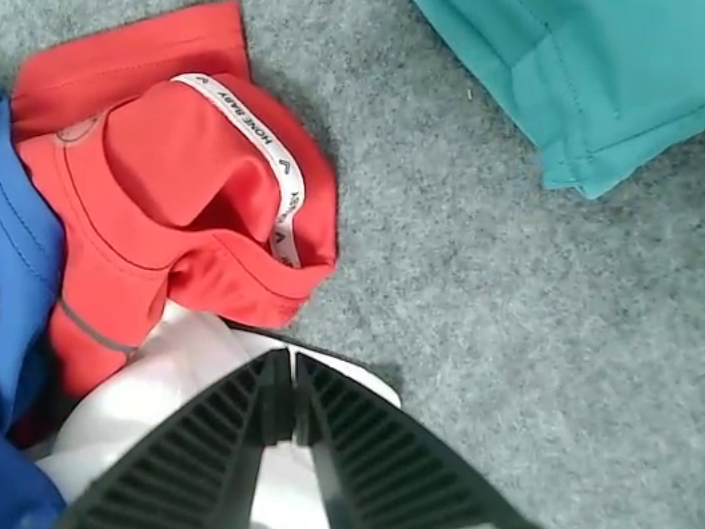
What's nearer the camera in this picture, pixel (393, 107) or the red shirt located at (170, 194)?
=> the red shirt located at (170, 194)
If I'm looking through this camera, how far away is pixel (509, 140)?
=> around 22.4 cm
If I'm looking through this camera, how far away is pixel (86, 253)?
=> around 20.8 cm
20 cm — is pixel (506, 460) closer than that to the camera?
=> no
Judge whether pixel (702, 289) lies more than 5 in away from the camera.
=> yes
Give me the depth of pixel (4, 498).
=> around 19.6 cm
